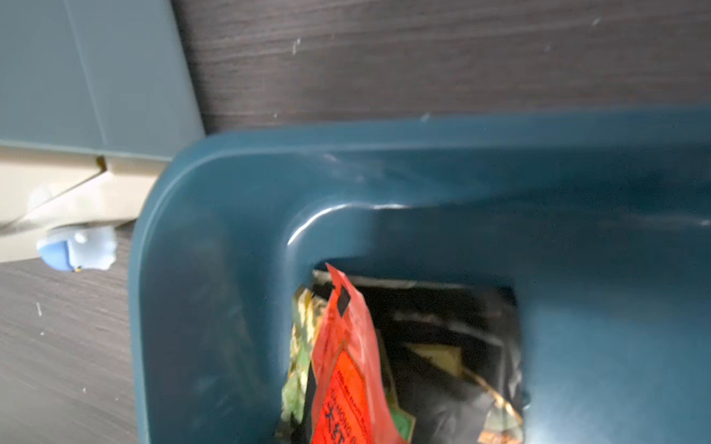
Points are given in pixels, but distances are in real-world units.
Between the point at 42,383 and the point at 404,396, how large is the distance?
324 millimetres

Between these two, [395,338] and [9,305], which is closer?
[395,338]

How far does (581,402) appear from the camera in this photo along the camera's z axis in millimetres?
115

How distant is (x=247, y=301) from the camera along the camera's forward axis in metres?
0.158

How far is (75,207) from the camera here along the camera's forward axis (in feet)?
0.551

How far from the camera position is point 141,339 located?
0.403ft

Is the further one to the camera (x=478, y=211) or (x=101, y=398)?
(x=101, y=398)

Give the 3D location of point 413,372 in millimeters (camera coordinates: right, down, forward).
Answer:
(20, 48, 119)

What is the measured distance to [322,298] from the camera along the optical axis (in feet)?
0.483

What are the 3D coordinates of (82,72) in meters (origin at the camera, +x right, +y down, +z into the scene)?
(-0.097, -0.049, 0.146)

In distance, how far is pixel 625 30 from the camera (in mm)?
109

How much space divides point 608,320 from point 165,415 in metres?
0.158

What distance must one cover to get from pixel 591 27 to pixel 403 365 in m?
0.118

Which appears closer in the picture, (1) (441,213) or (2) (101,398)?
(1) (441,213)

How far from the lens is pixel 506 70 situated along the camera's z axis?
12.6cm

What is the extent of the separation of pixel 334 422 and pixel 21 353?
33.7 cm

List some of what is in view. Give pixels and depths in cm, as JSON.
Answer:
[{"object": "red-labelled tea bag", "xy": [340, 413], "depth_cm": 9.9}, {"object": "black tea bag", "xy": [445, 386], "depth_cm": 11.6}]

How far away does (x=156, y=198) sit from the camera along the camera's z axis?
0.112m
